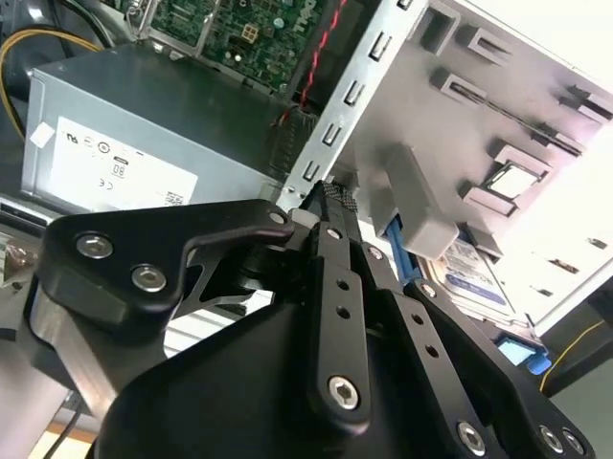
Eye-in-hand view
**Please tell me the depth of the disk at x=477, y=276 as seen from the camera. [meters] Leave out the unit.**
0.321

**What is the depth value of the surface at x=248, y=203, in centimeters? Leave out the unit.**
11.3

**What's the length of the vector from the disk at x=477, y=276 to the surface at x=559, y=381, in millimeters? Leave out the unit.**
1929

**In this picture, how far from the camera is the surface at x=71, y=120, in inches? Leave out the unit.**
7.9

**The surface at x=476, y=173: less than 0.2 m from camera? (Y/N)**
N

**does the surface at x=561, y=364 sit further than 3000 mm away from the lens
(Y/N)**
N

